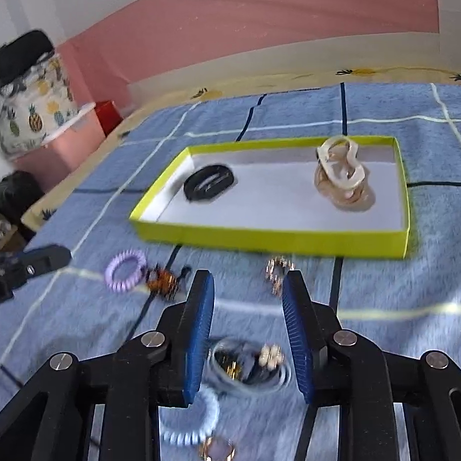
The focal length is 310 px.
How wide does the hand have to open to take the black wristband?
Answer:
6.3 centimetres.
